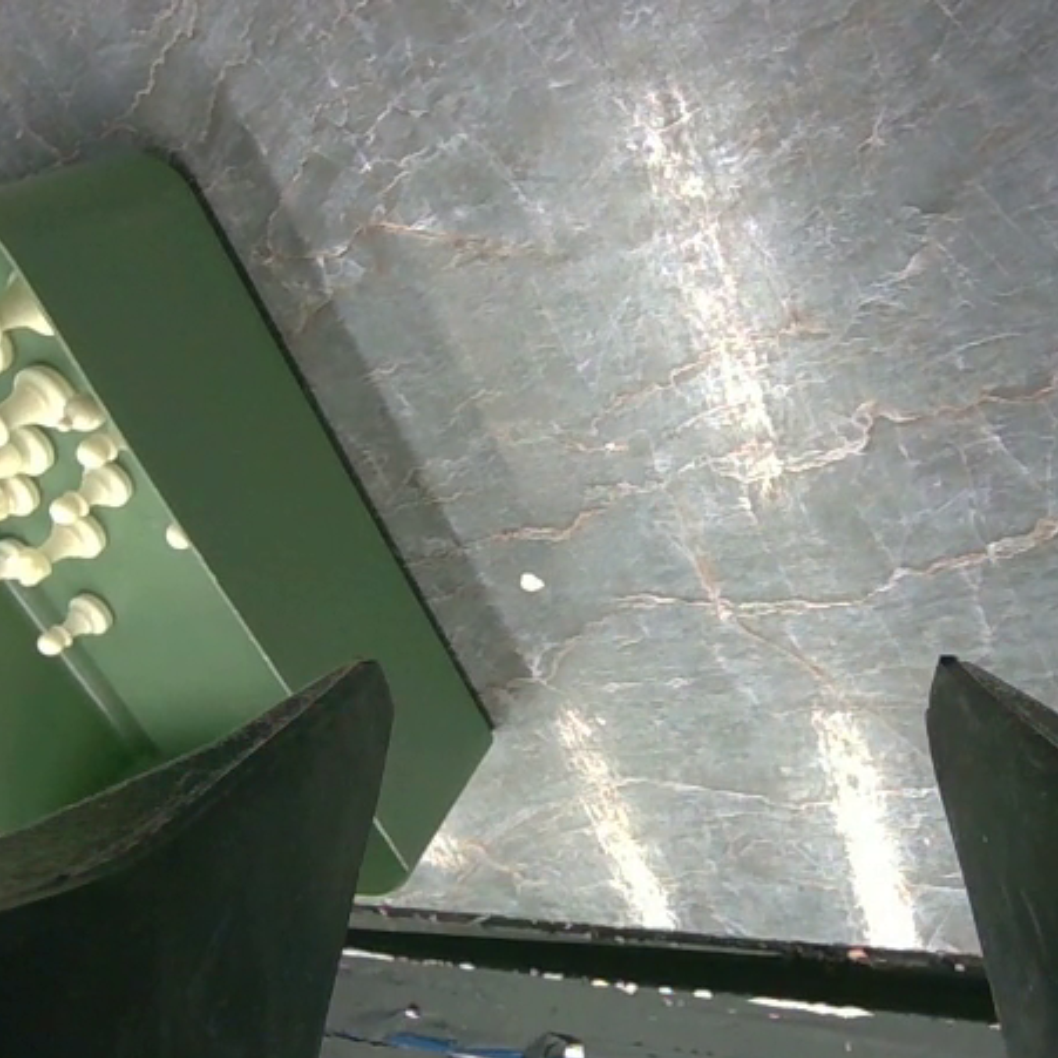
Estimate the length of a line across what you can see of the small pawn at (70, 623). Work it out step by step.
Physical size ≈ 2.6 cm
Endpoints: (38, 639), (106, 607)
Apparent size = √((106 - 38)² + (639 - 607)²) = 75 px
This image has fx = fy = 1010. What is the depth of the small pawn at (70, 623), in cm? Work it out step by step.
Depth = focal length × physical size / apparent size = 1010 × 2.6 / 75 = 35.0 cm
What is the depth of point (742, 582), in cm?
26.8
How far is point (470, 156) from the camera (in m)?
0.227
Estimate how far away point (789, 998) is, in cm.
36.3
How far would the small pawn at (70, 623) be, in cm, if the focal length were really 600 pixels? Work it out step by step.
Depth = focal length × physical size / apparent size = 600 × 2.6 / 75 = 20.8 cm
